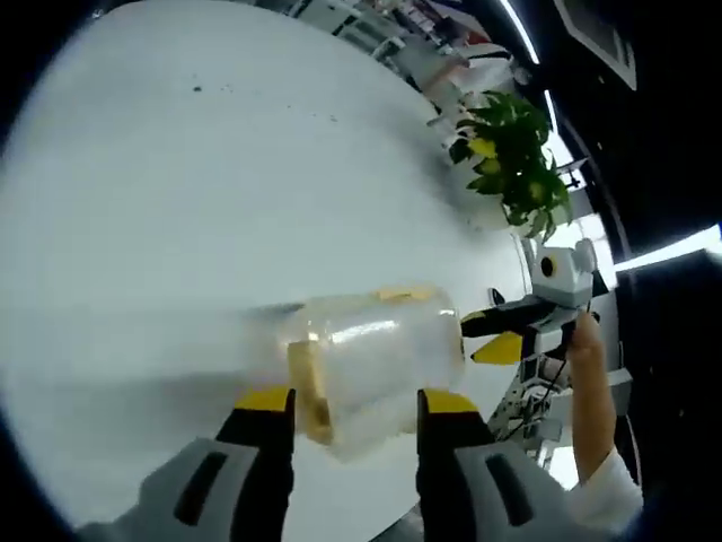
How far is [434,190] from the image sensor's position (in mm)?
468

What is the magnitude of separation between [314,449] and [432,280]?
0.949 ft

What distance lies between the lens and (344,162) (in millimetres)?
294

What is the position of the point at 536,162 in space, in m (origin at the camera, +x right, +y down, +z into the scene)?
(0.356, -0.234, 0.326)

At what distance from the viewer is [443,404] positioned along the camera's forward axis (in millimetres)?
91

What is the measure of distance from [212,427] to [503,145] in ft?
1.920

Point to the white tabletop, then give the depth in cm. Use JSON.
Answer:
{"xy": [169, 203], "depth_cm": 14.2}

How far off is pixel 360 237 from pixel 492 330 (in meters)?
0.189

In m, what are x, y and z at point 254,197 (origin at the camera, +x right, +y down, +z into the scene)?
(-0.095, -0.077, 0.197)

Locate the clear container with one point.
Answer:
[372,361]

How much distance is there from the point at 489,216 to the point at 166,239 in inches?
22.88

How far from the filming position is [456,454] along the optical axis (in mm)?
55

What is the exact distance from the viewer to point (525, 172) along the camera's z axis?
0.355 m

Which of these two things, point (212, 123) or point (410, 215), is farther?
point (410, 215)

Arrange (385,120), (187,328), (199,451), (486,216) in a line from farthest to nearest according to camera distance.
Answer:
(486,216) → (385,120) → (187,328) → (199,451)

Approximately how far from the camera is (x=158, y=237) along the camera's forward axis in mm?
133

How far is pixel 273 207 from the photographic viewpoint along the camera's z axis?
20.9 centimetres

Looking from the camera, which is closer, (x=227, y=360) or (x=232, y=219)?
(x=227, y=360)

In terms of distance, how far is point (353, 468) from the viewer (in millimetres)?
190
